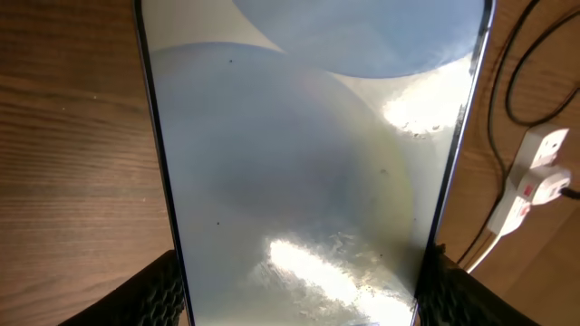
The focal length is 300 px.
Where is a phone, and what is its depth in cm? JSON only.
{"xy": [311, 93], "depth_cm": 6.9}
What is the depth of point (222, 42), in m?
0.066
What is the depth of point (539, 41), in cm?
33.4
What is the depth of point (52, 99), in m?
0.181
